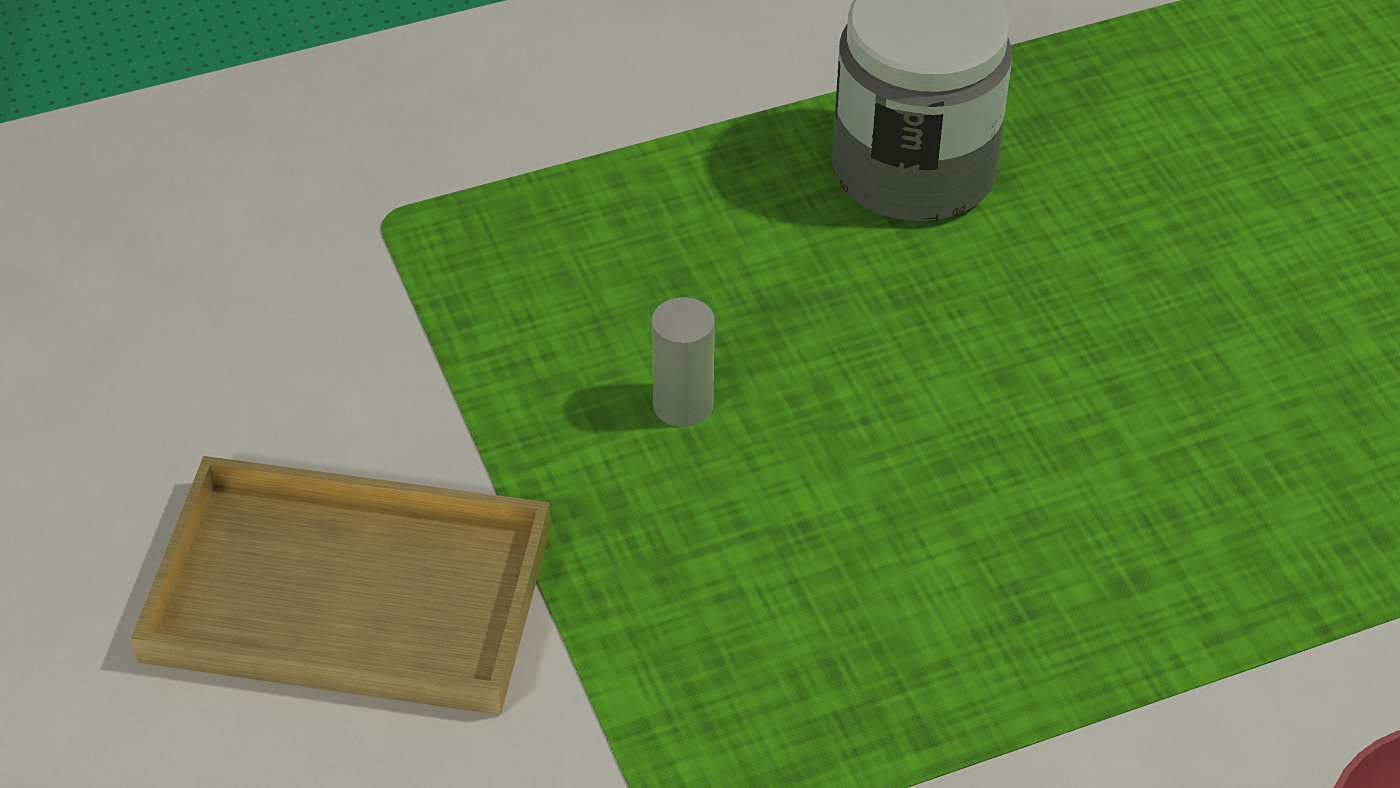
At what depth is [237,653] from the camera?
1.069 metres

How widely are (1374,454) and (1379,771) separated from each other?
0.650 ft

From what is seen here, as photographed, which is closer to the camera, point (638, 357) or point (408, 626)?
point (408, 626)

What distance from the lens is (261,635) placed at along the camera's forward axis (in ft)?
3.587

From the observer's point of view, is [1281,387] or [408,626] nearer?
[408,626]

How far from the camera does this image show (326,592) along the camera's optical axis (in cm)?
111.0

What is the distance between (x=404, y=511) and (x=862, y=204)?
11.77 inches

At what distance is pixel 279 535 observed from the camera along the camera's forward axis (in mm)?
1131

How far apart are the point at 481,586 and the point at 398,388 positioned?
0.435ft

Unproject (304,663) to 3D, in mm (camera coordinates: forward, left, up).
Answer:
(1065, 171, -116)

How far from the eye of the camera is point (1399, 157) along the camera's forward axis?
1311 millimetres

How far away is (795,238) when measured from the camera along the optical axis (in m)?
1.267

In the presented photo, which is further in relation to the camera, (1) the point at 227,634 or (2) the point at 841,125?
(2) the point at 841,125

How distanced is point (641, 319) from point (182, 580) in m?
0.264

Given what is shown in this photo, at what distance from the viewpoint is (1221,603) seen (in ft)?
3.650

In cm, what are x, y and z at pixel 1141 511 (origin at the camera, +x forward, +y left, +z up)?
(114.8, -20.5, -5.5)

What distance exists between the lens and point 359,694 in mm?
1076
